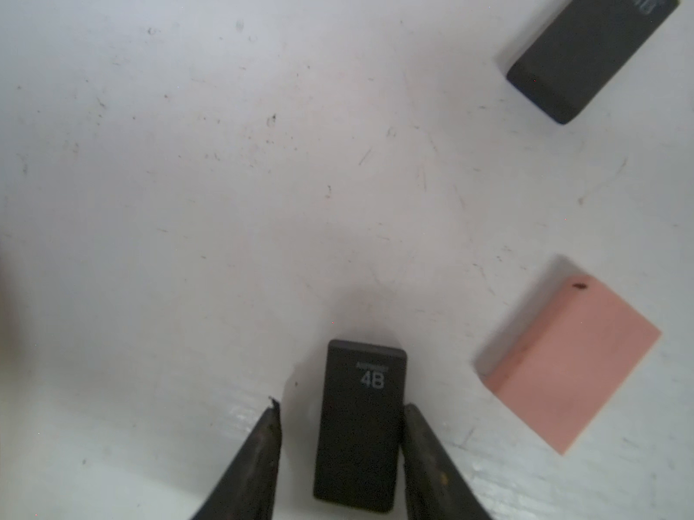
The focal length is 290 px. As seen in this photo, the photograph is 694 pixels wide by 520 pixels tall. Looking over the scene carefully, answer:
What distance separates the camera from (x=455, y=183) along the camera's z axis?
0.331 feet

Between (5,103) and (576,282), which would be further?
(5,103)

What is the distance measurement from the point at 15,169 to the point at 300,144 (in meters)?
0.12

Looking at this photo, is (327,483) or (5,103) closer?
(327,483)

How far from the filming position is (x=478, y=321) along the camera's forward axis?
9.9 centimetres

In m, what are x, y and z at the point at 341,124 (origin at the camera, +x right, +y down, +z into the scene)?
(-0.002, -0.046, 0.104)

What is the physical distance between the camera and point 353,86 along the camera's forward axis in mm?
104

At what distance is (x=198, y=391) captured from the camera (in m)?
0.10

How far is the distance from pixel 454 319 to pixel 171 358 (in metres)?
0.10

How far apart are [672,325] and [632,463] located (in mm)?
42

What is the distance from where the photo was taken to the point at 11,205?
0.366 ft

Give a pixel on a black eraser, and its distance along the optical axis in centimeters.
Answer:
(359, 433), 9.2 centimeters

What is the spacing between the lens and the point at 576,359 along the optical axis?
88 mm

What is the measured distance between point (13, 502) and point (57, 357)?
0.05 m

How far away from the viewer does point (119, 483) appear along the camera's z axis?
0.10m

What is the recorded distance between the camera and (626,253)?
0.317 ft

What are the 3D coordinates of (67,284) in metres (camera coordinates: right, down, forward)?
(-0.109, 0.009, 0.109)
